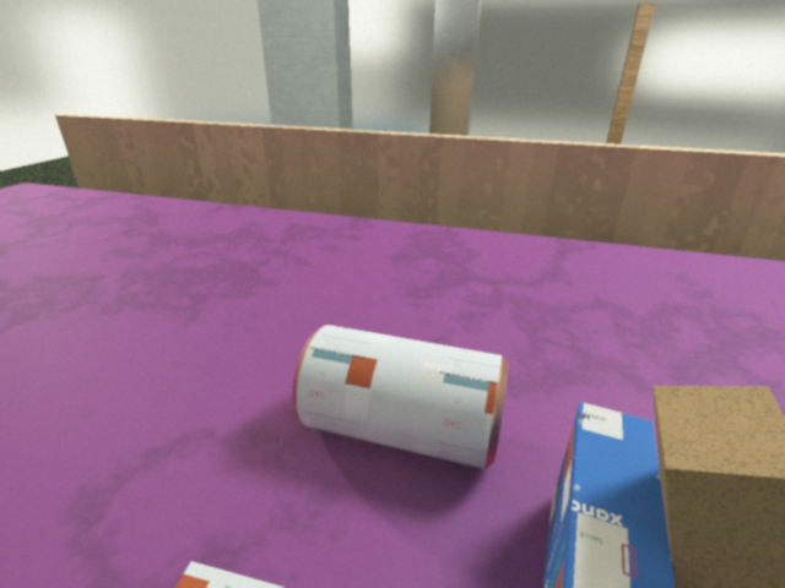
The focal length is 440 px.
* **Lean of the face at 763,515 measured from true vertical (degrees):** 0 degrees
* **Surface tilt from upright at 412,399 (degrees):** 37 degrees
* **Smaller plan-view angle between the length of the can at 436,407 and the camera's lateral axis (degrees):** 17 degrees
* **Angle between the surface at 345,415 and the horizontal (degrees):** 86 degrees
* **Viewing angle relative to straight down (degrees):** 61 degrees
